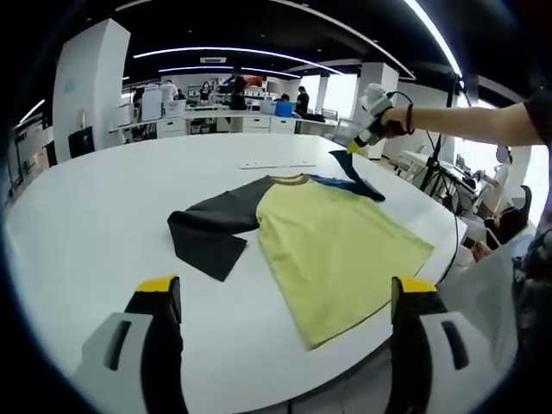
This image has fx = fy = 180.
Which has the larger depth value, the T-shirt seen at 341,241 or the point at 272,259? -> T-shirt seen at 341,241
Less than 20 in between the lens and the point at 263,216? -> Yep.
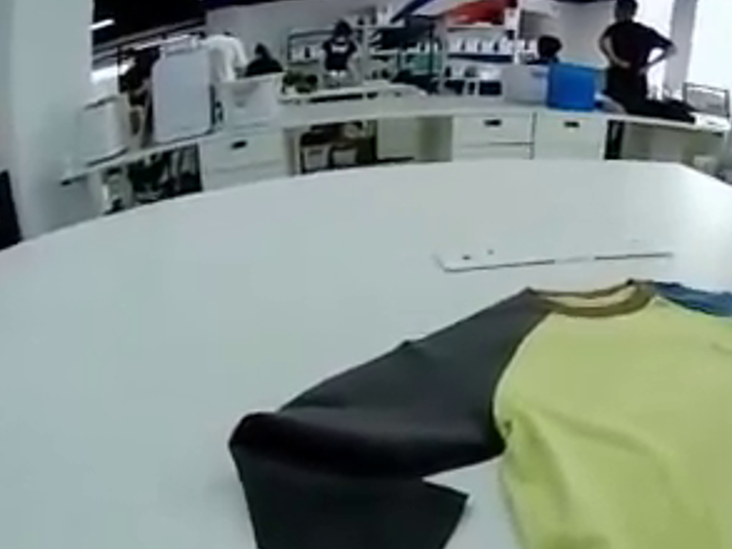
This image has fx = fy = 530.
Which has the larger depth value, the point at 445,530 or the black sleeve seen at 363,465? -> black sleeve seen at 363,465
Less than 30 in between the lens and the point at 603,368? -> Yep.
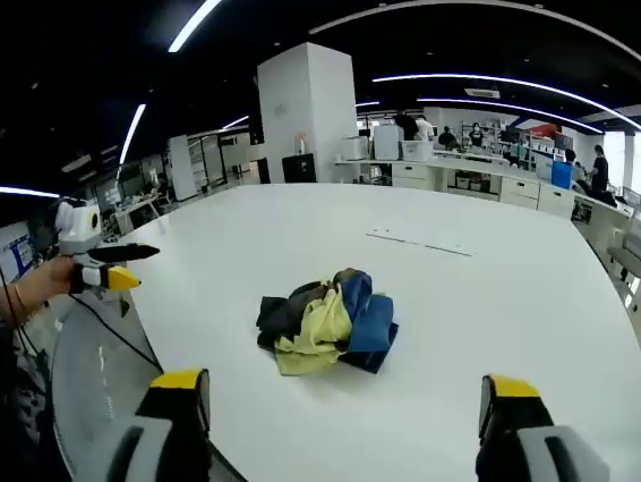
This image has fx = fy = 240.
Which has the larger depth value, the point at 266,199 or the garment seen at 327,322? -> point at 266,199
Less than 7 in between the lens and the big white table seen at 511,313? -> Nope.
